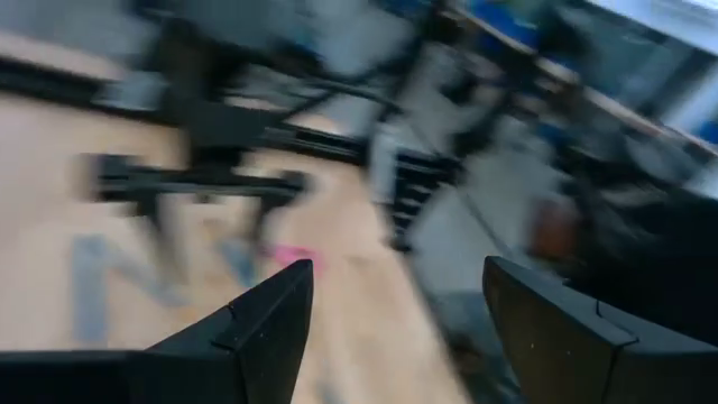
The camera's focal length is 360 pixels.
(1) What's the camera depth reading for the surface at [385, 201]? Round it.
Solution: ~69 centimetres
(2) How far is the surface at [298, 266] from me, looking through this camera? Round it.
Solution: ~10 centimetres
(3) How much distance separates the camera from the surface at [316, 336]? Round it.
Solution: ~41 centimetres
(4) Is the surface at [368, 297] nearer to the point the photo was taken from than the surface at [296, 332]? (Y/N)
Solution: N
(5) Calculate the distance from the surface at [385, 201] to the surface at [298, 266]. Round it.
Solution: ~60 centimetres
(6) From where this photo was taken, how far away is the surface at [126, 63]? Round it.
Solution: ~63 centimetres
(7) Measure the surface at [351, 152] to the surface at [368, 297], straight line. Round it.
Solution: ~35 centimetres
(8) Estimate, in the real 3D scene, the distance from the surface at [296, 332] to the surface at [126, 63]. Round it.
Solution: ~72 centimetres
